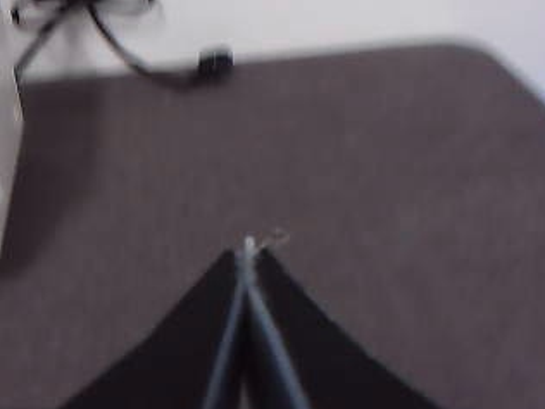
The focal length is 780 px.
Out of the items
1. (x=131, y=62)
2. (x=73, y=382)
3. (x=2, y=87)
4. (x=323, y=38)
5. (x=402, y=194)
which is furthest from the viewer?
(x=323, y=38)

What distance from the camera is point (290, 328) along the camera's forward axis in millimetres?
102

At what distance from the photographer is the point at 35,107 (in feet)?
2.580

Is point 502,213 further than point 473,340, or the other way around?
point 502,213

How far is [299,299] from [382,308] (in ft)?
1.444

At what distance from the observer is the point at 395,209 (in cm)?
63.7

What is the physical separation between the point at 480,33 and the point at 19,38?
1.772ft

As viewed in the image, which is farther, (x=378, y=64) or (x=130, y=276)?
(x=378, y=64)

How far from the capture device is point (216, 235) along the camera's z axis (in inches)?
23.97

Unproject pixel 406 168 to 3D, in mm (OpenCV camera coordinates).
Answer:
(118, -32, 690)

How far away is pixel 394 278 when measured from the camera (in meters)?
0.568

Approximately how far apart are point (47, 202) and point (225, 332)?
574mm

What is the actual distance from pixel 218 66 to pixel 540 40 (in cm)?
41.8

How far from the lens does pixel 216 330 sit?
100 mm

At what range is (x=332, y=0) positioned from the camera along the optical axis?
2.878 ft

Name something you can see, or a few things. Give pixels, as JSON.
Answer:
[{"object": "black power cord", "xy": [88, 0]}]

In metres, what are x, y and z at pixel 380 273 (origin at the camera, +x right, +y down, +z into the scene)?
(0.077, 0.049, 0.571)

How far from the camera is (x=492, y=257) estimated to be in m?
0.586
